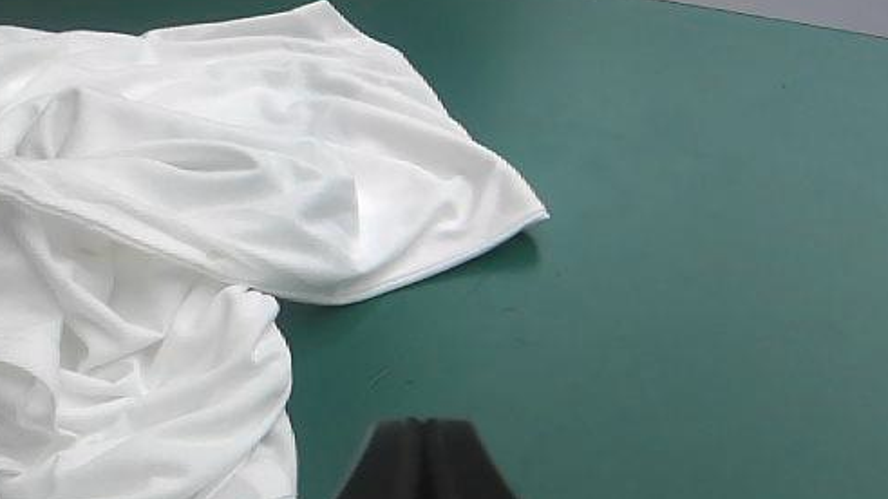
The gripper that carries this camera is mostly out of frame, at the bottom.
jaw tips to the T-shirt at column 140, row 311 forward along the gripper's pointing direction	23.1 cm
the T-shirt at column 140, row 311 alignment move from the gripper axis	left 11.1 cm, down 8.1 cm
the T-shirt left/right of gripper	left
